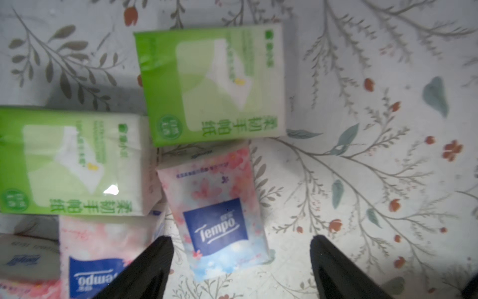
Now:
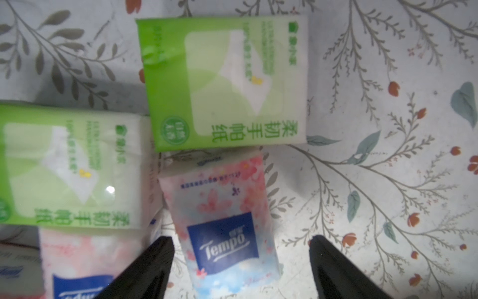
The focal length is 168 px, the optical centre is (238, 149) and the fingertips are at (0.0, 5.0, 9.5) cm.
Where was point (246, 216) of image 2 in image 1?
[235, 201]
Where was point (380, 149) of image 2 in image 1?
[359, 140]
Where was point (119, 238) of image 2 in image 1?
[129, 226]
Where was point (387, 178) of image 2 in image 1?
[367, 167]
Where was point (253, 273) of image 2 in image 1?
[243, 253]
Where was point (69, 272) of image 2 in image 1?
[84, 254]
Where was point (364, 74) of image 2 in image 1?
[341, 72]
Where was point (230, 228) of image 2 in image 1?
[221, 213]
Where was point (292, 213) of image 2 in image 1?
[280, 202]
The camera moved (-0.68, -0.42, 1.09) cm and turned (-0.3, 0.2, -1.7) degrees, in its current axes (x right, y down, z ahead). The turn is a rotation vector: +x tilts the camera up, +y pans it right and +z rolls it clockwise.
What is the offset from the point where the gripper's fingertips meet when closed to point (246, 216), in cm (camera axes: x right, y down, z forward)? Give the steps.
Same point in image 1: (235, 201)
Lens distortion: small
Corrected for the turn = (235, 201) rotated by (0.3, -0.2, 1.7) degrees = (233, 200)
Shift in y = 200 - 216 = -16 px
Pixels from centre = 200 - 149 = 51 px
Depth = (focal length · move down - pixels from centre · move ahead) / shift = (168 · (-0.42) - 51 · 1.09) / (-16) = (-70.56 - 55.59) / (-16) = -126.15 / (-16) = 7.9 cm
Right of the camera ≈ 0.4 cm
Down from the camera ≈ 2.9 cm
Offset = (right, down, depth) - fingertips = (0.4, 2.9, 7.9) - (0.0, 5.0, 9.5) = (0.4, -2.1, -1.6) cm
If I closed now, would that point be between the fingertips? no
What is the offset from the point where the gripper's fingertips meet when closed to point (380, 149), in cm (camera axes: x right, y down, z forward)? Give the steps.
Same point in image 1: (359, 140)
Lens distortion: small
Corrected for the turn = (359, 140) rotated by (0.3, -0.2, 1.7) degrees = (358, 143)
Shift in x = 358 - 380 = -22 px
Pixels from centre = 358 - 238 = 120 px
Depth = (focal length · move right - pixels from centre · move ahead) / shift = (168 · (-0.68) - 120 · 1.09) / (-22) = (-114.24 - 130.8) / (-22) = -245.04 / (-22) = 11.1 cm
Right of the camera = (x - centre x) · depth / focal length = (380 - 238) · 11.1 / 168 = 9.4 cm
Down from the camera = (y - centre y) · depth / focal length = (149 - 149) · 11.1 / 168 = 0.0 cm
Offset = (right, down, depth) - fingertips = (9.4, 0.0, 11.1) - (0.0, 5.0, 9.5) = (9.4, -5.0, 1.6) cm
If I closed now, would that point be between the fingertips? no
